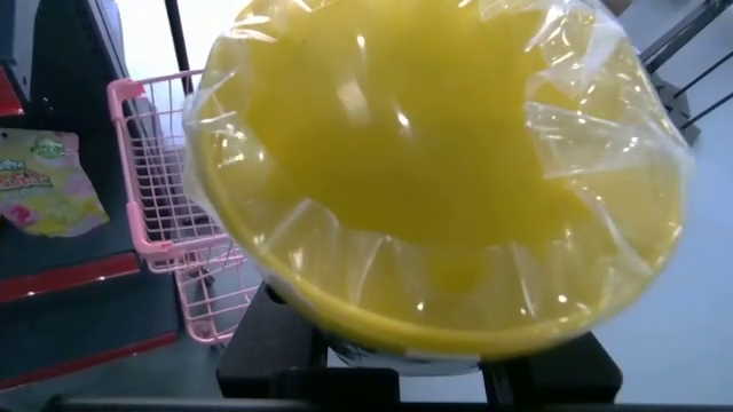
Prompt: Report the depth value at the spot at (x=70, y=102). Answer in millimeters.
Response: 697 millimeters

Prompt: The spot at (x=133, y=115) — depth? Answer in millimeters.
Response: 637 millimeters

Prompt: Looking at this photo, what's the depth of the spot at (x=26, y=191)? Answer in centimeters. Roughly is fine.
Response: 57 centimeters

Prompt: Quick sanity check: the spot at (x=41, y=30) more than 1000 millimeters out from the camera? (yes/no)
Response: no

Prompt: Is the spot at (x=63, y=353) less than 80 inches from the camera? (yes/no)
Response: yes

